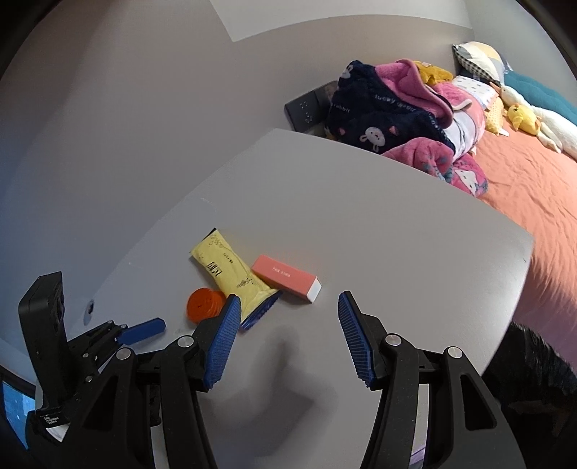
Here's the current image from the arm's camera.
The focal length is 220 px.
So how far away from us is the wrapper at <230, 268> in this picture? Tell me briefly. The camera depth at the wrapper at <230, 268> is 8.6 inches.
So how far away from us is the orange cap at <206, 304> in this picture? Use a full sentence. The camera depth at the orange cap at <206, 304> is 7.4 inches.
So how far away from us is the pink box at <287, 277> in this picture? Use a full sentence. The camera depth at the pink box at <287, 277> is 7.5 inches.
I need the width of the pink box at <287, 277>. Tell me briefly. The width of the pink box at <287, 277> is 0.9 inches.
